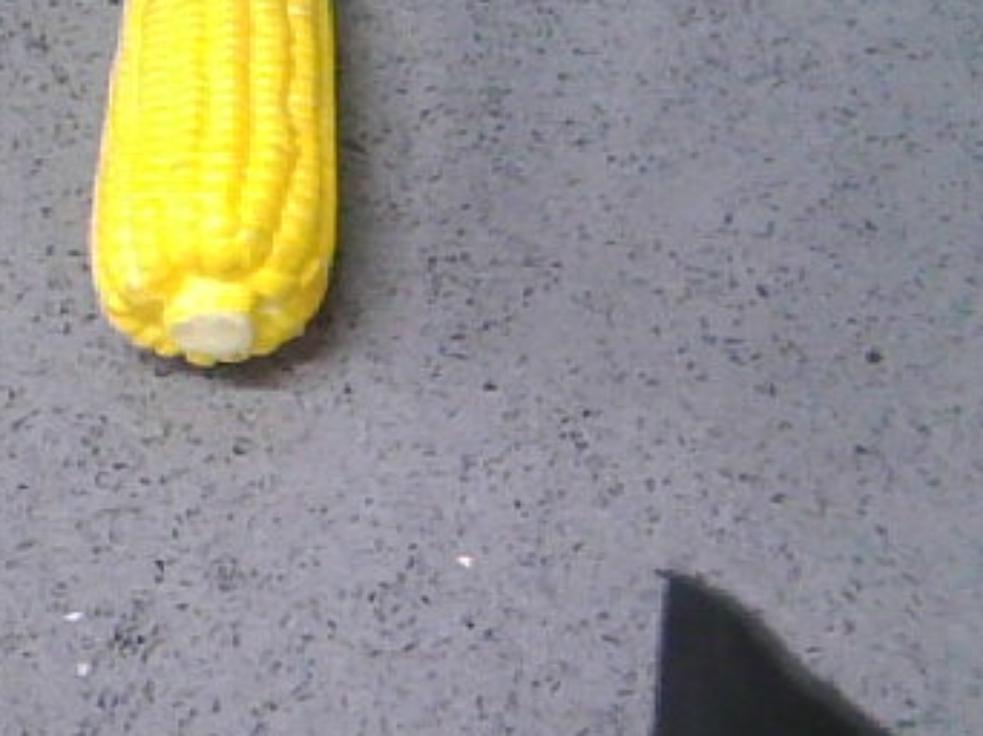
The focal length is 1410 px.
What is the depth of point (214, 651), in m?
0.27
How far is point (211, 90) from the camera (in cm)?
28.9
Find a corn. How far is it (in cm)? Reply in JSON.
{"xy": [211, 245], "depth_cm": 27.1}
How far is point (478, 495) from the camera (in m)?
0.29
